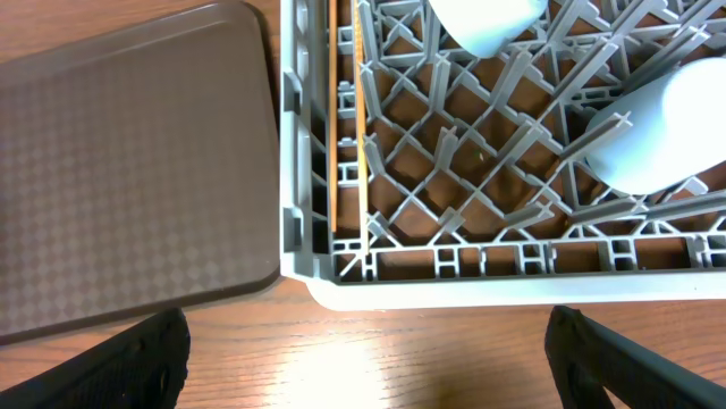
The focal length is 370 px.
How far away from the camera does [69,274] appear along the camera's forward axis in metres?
0.358

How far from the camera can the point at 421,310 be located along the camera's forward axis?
0.310 metres

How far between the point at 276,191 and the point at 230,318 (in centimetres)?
12.2

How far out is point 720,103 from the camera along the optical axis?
214 mm

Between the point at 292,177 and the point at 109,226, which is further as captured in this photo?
the point at 109,226

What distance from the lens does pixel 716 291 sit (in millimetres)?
260

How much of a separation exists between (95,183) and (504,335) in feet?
1.355

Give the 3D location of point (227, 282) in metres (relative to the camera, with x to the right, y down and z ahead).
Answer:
(-0.120, 0.073, 0.335)

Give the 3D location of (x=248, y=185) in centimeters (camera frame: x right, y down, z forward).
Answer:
(-10.4, -1.6, 34.7)

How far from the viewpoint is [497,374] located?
0.961ft

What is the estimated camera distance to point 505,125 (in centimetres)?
32.5

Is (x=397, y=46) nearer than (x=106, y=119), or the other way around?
(x=397, y=46)

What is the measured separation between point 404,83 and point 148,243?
28.5 cm

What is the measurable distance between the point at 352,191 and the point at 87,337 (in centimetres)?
28.2

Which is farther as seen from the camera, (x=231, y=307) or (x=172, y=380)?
(x=231, y=307)

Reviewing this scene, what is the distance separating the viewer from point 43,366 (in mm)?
347

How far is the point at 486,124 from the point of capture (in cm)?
32.6

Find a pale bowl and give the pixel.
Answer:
(669, 136)
